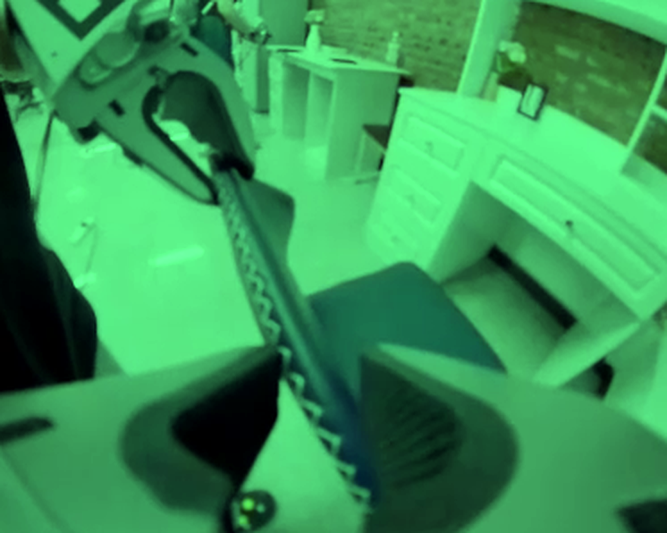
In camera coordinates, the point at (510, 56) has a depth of 0.820 meters.
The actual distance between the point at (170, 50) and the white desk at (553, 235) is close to 0.839 meters.
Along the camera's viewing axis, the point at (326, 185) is 1.719 meters out.
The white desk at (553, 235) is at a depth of 0.597 meters.
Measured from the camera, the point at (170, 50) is 0.125 meters away.
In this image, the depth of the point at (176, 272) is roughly 1.079 meters.
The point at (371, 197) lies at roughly 1.681 meters from the camera.
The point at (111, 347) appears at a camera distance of 0.822 meters.
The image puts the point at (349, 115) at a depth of 1.452 meters.
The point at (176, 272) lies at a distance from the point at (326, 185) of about 1.079 meters.
